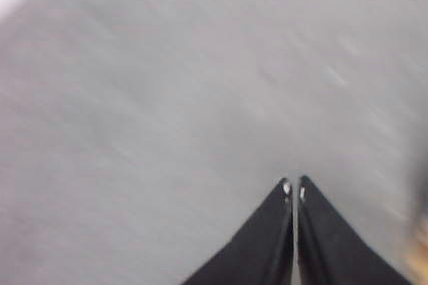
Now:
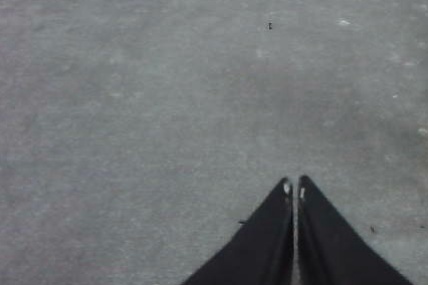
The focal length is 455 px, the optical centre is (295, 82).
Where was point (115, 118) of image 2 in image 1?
[118, 173]
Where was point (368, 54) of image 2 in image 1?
[355, 120]
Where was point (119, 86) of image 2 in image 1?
[125, 137]
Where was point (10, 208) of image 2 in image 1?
[23, 261]
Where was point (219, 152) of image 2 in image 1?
[206, 218]
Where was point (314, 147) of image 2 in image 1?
hidden
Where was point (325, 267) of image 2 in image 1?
on the gripper
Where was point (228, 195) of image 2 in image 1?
hidden
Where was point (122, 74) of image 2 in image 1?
[128, 124]
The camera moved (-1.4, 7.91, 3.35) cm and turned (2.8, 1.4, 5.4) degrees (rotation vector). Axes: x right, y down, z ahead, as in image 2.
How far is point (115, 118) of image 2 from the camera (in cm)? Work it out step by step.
Same point in image 1: (118, 173)
Lens distortion: small
Without the rotation = (118, 173) rotated by (-2.8, -1.4, -5.4) degrees = (114, 215)
Disparity in y = 215 - 118 = 97 px
Pixels from centre = 215 - 82 = 133 px
Depth = (focal length × move down - pixels from centre × move ahead) / disparity = (455 × 7.91 - 133 × 3.35) / 97 = (3599.05 - 445.55) / 97 = 3153.5 / 97 = 32.5 cm
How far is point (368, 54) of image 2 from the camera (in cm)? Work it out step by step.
Same point in image 1: (355, 120)
Lens distortion: small
Without the rotation = (355, 120) rotated by (-2.8, -1.4, -5.4) degrees = (348, 137)
Disparity in y = 137 - 54 = 83 px
Pixels from centre = 137 - 82 = 55 px
Depth = (focal length × move down - pixels from centre × move ahead) / disparity = (455 × 7.91 - 55 × 3.35) / 83 = (3599.05 - 184.25) / 83 = 3414.8 / 83 = 41.1 cm
